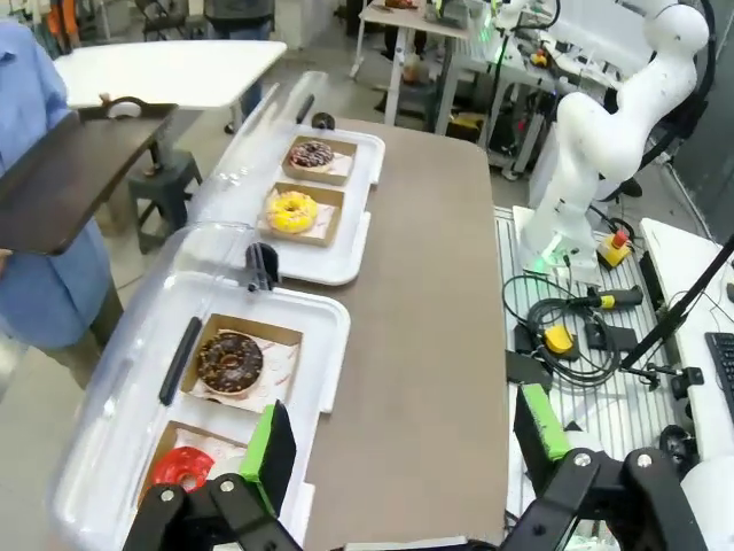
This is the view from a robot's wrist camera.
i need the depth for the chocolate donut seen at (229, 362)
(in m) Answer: 0.539 m
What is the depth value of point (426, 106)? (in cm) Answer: 249.9 cm
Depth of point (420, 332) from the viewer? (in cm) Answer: 64.0 cm
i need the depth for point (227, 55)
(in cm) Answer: 133.0 cm
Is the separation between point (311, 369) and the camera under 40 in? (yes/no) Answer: yes
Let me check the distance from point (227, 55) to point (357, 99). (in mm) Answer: 1953 mm
